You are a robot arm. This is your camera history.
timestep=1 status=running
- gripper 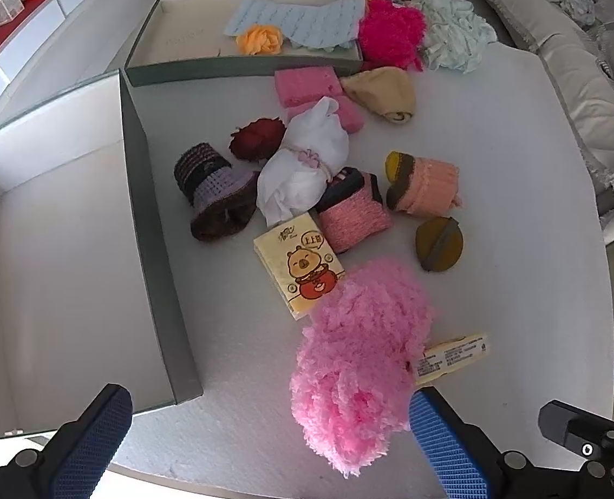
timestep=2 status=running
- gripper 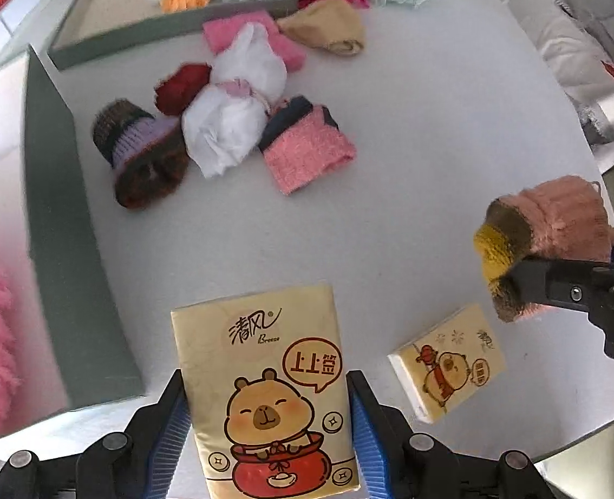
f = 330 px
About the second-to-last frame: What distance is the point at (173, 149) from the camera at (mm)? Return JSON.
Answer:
{"answer_mm": 336}
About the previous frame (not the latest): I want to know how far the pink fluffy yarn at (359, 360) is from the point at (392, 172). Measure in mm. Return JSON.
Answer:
{"answer_mm": 193}
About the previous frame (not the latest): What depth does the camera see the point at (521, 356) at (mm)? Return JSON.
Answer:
{"answer_mm": 305}
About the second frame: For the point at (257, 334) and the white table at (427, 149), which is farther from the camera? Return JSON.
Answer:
{"answer": "white table at (427, 149)"}
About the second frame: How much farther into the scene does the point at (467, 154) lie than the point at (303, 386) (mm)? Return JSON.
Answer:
{"answer_mm": 181}
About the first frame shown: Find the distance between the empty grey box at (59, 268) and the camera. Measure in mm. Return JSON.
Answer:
{"answer_mm": 269}
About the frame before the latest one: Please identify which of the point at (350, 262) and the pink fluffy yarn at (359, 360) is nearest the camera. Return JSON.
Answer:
{"answer": "pink fluffy yarn at (359, 360)"}
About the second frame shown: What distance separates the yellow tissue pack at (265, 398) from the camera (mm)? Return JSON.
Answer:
{"answer_mm": 97}
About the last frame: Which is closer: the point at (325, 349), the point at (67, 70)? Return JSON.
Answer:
{"answer": "point at (325, 349)"}
